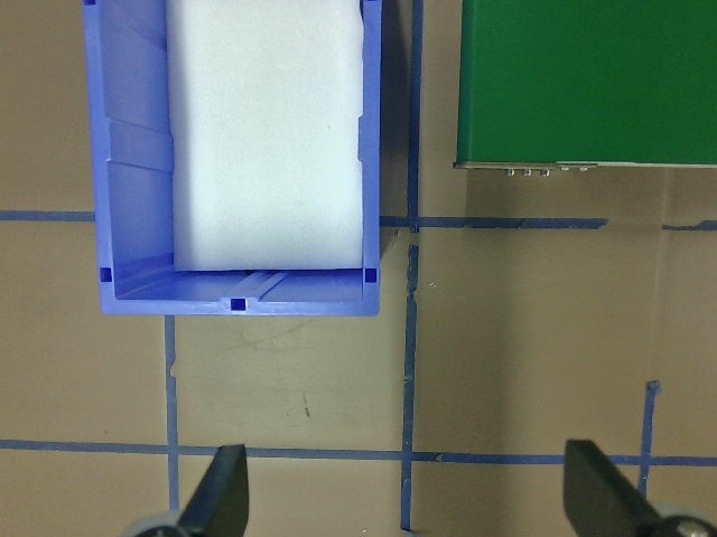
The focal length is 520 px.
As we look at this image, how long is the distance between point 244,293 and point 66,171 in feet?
0.83

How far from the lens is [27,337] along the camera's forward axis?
0.53 metres

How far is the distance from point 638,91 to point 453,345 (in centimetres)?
27.0

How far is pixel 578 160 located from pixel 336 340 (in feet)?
0.89

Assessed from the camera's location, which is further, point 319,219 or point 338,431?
point 338,431

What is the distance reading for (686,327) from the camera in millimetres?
499

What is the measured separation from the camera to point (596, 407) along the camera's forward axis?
1.682ft

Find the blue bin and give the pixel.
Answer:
(123, 169)

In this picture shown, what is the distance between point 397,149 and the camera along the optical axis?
0.49 m

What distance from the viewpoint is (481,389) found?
1.689ft

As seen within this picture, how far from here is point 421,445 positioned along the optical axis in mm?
525

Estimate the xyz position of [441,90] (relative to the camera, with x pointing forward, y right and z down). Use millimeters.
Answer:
(478, 73, -166)

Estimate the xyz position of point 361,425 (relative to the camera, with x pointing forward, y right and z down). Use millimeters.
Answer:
(524, -2, 159)

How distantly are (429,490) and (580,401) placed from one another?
0.580ft

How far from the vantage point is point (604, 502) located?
117 millimetres

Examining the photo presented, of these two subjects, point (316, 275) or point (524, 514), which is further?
point (524, 514)

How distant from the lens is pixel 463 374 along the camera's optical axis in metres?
0.51

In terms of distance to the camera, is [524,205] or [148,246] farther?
[524,205]
